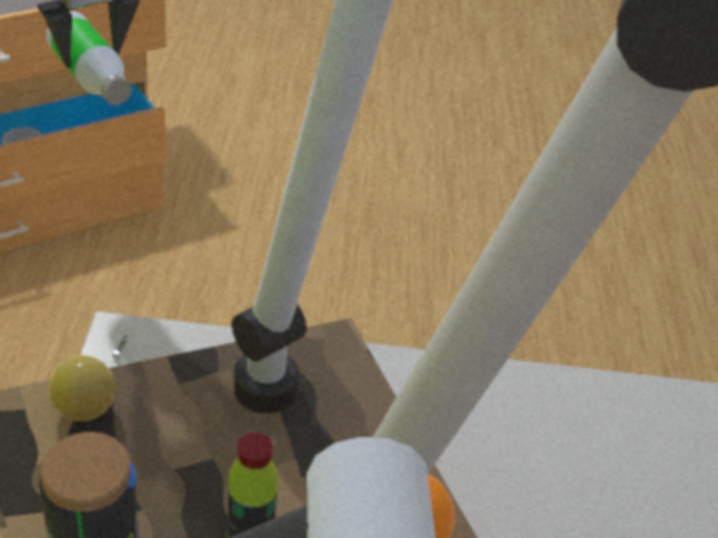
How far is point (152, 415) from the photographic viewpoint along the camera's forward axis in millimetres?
1065

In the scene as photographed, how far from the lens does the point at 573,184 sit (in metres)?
0.533

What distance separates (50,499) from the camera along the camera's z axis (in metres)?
0.825

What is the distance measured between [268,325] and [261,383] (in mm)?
85

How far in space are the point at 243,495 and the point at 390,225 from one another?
160.6cm

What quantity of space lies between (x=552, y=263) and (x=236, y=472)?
0.417m

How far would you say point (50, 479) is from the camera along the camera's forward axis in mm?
825

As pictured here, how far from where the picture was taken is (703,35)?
0.459 m

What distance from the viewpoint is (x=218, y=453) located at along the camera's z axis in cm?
103.7

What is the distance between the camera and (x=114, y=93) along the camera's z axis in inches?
42.29

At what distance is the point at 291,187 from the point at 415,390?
275 millimetres

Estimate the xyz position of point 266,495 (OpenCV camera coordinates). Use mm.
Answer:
(-80, 196, 889)

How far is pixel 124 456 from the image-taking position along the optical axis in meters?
0.851

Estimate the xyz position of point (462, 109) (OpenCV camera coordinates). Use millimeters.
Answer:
(283, -439, 2883)

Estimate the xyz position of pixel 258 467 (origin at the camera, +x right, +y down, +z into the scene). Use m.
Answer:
(-0.085, 0.168, 0.870)

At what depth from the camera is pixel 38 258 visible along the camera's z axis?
2.240 m
